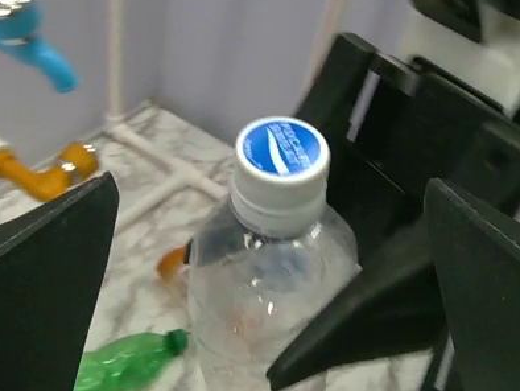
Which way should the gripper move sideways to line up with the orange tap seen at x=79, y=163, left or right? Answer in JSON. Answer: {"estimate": "left"}
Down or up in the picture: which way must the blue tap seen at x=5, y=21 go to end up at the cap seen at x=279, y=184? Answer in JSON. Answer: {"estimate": "down"}
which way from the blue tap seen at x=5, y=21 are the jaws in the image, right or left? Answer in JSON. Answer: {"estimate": "right"}
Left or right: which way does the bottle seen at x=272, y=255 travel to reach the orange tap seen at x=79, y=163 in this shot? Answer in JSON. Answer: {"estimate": "left"}
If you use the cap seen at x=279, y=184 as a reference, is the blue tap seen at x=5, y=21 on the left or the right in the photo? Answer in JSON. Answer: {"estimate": "left"}
